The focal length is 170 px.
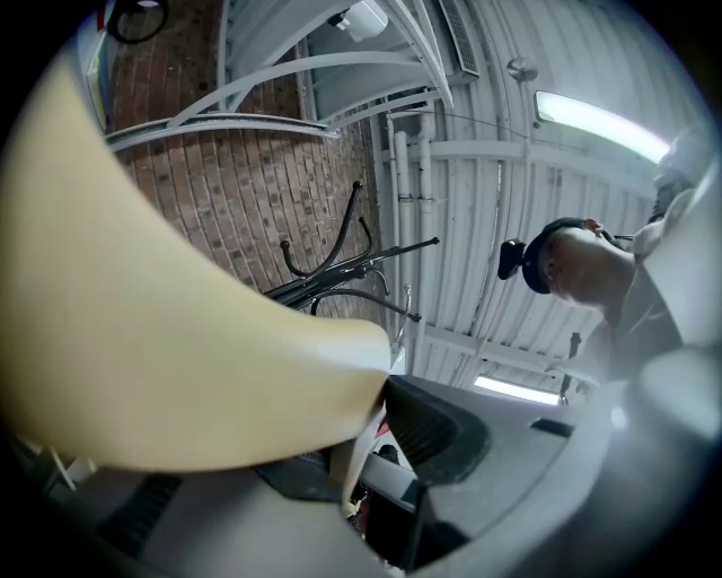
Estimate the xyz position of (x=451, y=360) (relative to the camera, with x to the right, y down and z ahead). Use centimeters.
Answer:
(126.7, 100.5, 217.8)

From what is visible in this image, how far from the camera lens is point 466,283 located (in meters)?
1.613

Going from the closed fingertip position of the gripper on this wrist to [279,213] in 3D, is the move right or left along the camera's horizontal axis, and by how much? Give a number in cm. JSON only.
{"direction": "left", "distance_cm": 39.4}

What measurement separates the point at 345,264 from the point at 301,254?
21.23 inches

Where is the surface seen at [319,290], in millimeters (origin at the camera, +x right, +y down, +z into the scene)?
(-84, 0, 326)

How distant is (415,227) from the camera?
4.311 feet

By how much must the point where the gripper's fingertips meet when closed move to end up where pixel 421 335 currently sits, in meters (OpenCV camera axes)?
(0.628, 0.443, 1.665)

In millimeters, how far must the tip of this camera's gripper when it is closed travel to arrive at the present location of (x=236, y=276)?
727

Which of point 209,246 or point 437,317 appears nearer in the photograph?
point 209,246

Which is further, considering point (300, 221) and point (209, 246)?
point (300, 221)

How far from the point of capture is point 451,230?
146.0cm

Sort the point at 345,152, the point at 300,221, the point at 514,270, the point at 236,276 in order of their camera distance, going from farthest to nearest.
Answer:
1. the point at 345,152
2. the point at 300,221
3. the point at 236,276
4. the point at 514,270

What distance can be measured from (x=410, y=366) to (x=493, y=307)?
1295 millimetres

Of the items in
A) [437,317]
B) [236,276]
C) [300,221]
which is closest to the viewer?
[236,276]

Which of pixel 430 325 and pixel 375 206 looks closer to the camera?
pixel 375 206

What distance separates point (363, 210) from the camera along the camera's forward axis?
1220 millimetres

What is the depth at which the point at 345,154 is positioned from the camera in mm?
931

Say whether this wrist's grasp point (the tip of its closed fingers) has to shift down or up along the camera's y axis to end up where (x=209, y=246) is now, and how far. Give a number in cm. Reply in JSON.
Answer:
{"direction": "up", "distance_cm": 21.5}

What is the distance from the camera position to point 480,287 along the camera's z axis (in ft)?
5.079

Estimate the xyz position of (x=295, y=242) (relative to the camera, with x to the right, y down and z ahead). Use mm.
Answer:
(-343, -244, 806)

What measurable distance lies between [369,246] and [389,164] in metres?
1.228

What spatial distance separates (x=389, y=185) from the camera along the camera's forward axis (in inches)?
50.66

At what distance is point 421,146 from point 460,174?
50.5cm

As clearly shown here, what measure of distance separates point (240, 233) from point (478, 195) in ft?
5.591

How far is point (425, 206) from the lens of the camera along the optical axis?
1.132m

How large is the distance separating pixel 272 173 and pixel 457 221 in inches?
58.88

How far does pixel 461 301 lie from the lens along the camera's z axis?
68.27 inches
